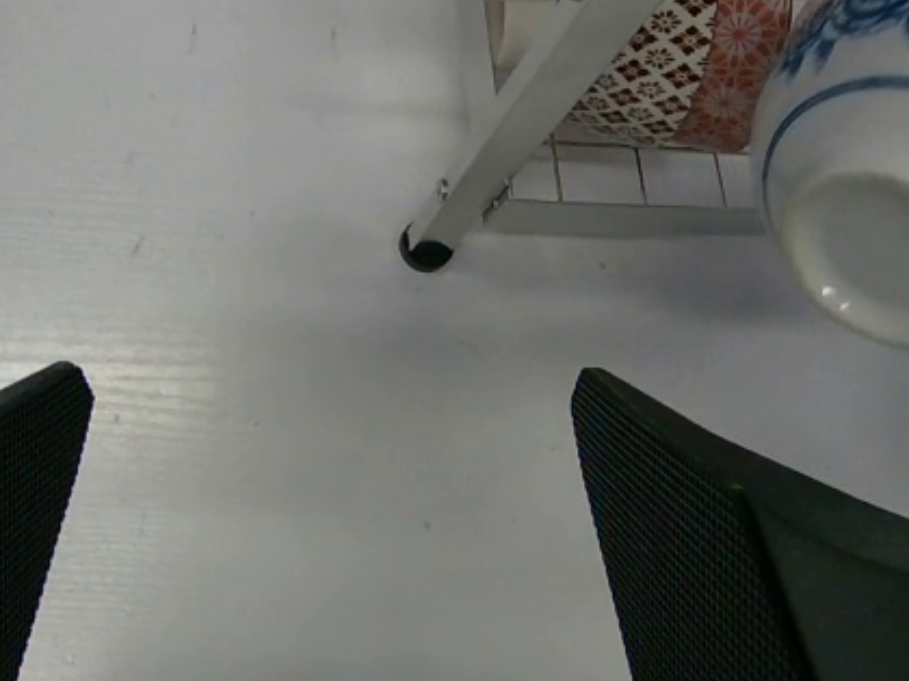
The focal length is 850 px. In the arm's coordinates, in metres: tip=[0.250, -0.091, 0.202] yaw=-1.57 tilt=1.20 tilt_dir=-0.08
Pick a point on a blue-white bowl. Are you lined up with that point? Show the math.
Blue-white bowl: pixel (905, 130)
Spot straight below the gripper: (244, 476)
Offset right in the image ~ 0.117 m
Offset up in the image ~ 0.056 m
Image right, in the arm's axes = (cos(yaw), sin(yaw)) = (cos(-1.57), sin(-1.57)) = (0.001, -1.000)
Image up, in the arm's axes = (-sin(yaw), cos(yaw)) = (1.000, 0.001)
Move = offset right * image right + offset up * image up = 0.117 * (0.001, -1.000) + 0.056 * (1.000, 0.001) = (0.056, -0.117) m
New position = tip + move = (0.250, -0.091) + (0.056, -0.117) = (0.306, -0.208) m
Distance to move = sqrt(0.056**2 + (-0.117)**2) = 0.130 m
Lined up (within 0.02 m)? 0.130 >= 0.02, so no
